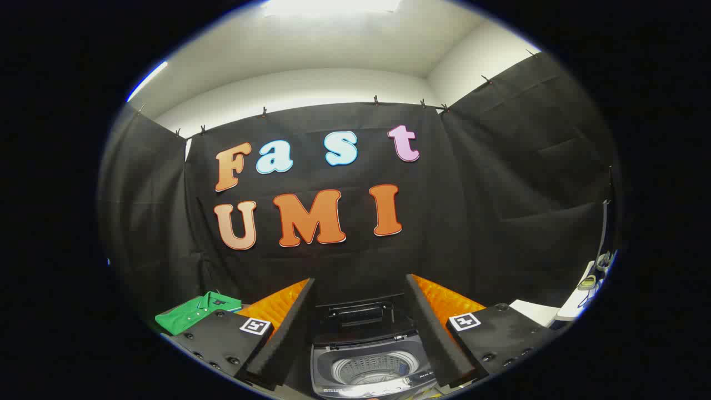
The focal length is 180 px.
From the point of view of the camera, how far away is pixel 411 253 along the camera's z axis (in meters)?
0.988

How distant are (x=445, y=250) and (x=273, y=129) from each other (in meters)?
1.431

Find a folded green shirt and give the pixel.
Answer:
(194, 312)

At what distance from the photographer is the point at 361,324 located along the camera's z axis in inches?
19.43

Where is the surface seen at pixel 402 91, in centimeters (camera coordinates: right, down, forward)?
(37.2, -115.8, 124.7)

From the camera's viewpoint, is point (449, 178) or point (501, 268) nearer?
point (501, 268)

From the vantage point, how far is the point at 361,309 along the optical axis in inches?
19.13

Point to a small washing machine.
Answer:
(364,364)

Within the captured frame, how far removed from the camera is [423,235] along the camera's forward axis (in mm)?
1009

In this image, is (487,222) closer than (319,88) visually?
Yes

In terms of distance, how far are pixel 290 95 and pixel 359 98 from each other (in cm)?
55.1

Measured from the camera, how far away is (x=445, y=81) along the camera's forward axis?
3.812 feet

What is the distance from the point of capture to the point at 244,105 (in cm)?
105.2

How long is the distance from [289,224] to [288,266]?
0.279 m

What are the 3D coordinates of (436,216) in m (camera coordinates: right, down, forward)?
(0.463, 0.064, 1.034)

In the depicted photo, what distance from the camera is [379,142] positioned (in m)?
1.056

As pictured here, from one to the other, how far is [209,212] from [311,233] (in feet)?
2.550

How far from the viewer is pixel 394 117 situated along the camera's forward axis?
110.8 centimetres
